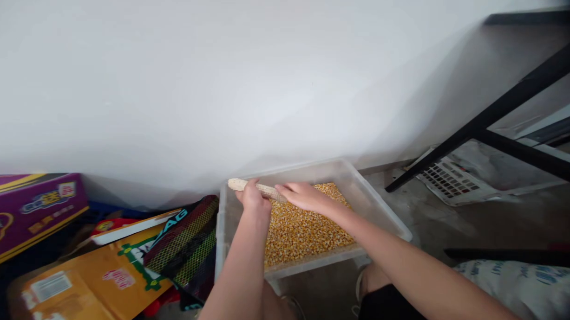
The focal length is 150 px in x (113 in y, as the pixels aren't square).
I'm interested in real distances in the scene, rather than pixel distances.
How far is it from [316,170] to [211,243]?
49.8 centimetres

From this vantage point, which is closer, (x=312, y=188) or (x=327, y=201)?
(x=327, y=201)

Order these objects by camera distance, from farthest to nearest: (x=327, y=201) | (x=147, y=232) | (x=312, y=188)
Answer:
1. (x=147, y=232)
2. (x=312, y=188)
3. (x=327, y=201)

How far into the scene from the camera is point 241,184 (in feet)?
1.222

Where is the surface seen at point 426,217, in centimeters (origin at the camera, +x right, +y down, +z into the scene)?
(66.7, 36.0, 66.1)

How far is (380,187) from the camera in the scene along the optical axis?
0.787m

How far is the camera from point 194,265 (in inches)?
17.04

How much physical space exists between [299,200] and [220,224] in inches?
11.99

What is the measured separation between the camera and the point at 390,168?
824 millimetres

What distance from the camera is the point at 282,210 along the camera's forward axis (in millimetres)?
639

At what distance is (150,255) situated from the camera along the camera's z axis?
0.420 meters

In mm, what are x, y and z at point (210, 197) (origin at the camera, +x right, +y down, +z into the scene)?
(-281, 191, 579)

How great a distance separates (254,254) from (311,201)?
0.489 feet

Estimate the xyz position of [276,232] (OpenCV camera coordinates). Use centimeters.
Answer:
(-3.2, 37.8, 58.6)

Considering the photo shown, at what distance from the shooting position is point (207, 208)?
548 mm

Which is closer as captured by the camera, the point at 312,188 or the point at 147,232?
the point at 312,188

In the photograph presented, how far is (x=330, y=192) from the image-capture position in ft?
2.389

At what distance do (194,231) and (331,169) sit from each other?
573 mm

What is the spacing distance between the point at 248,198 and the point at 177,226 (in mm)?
346

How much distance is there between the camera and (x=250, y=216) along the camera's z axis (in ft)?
0.940

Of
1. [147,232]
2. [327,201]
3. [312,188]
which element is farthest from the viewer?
[147,232]

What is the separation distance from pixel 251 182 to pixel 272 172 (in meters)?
0.192
